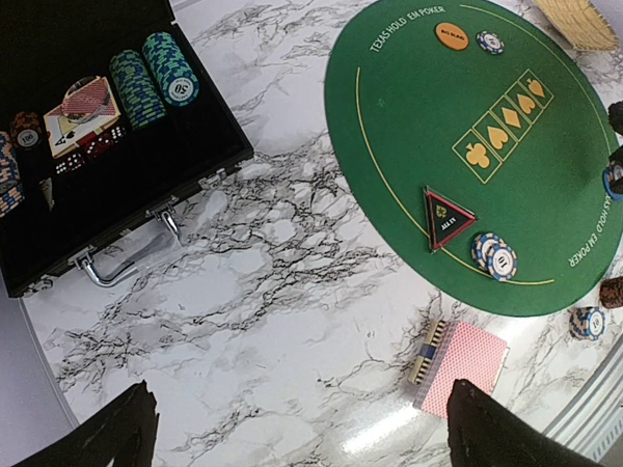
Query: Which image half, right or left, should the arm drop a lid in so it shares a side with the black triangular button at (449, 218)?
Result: right
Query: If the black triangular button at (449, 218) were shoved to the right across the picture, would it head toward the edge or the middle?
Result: the edge
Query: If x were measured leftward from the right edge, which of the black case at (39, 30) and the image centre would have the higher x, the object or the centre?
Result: the object
